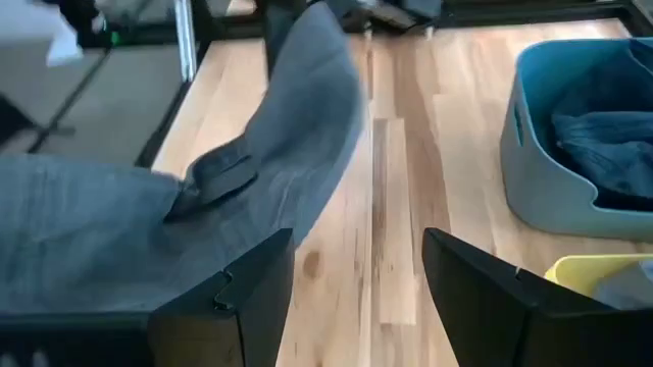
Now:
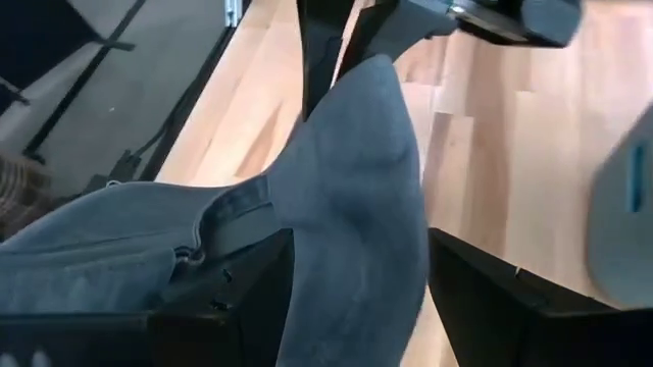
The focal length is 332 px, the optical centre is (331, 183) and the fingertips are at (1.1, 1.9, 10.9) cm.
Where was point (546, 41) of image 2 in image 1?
[426, 17]
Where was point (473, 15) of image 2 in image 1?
[375, 9]
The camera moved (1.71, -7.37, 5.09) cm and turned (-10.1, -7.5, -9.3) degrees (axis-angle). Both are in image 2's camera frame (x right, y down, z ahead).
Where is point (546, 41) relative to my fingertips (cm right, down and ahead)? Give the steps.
Same point in image 1: (426, 17)
Lens distortion: small
Corrected for the turn = (426, 17) rotated by (10.1, 7.5, 9.3) degrees = (525, -51)
Disparity in y = -51 - 41 = -92 px
Pixels from centre = -51 - 183 = -234 px
Depth = (focal length * move down - pixels from centre * move ahead) / disparity = (332 * (-7.37) - (-234) * 5.09) / (-92) = (-2446.84 - (-1191.06)) / (-92) = -1255.78 / (-92) = 13.6 cm
Right of the camera: about 8.9 cm
Down from the camera: about -6.0 cm
From the fingertips = (right, down, depth) - fingertips = (8.9, -6.0, 13.6) - (1.1, 1.9, 10.9) = (7.8, -7.9, 2.7) cm
If I closed now, would that point be between the fingertips? no
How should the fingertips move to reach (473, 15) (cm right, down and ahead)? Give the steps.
Same point in image 1: (375, 9)
Lens distortion: small
Corrected for the turn = (375, 9) rotated by (10.1, 7.5, 9.3) degrees = (466, -67)
Disparity in y = -67 - 15 = -82 px
Pixels from centre = -67 - 183 = -250 px
Depth = (focal length * move down - pixels from centre * move ahead) / disparity = (332 * (-7.37) - (-250) * 5.09) / (-82) = (-2446.84 - (-1272.5)) / (-82) = -1174.34 / (-82) = 14.3 cm
Right of the camera: about 6.3 cm
Down from the camera: about -7.3 cm
From the fingertips = (right, down, depth) - fingertips = (6.3, -7.3, 14.3) - (1.1, 1.9, 10.9) = (5.2, -9.2, 3.4) cm
If I closed now, would that point be between the fingertips? no
